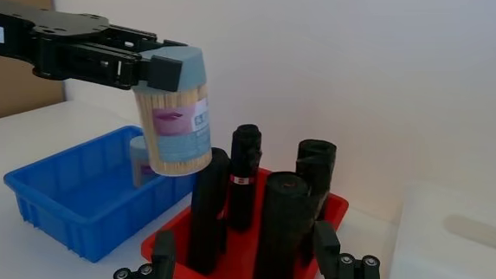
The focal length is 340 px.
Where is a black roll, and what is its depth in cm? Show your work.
Position in the image: (208, 235)
Edge pixels: (192, 209), (223, 212)
Size in the image = √((223 − 192)² + (212 − 209)²) = 31 px
Physical size ≈ 3.5 cm
Depth = focal length × physical size / size in the image = 340 × 3.5 / 31 = 38.4 cm
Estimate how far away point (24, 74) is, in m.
0.812
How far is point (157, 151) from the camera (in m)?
0.230
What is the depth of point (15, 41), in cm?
19.4
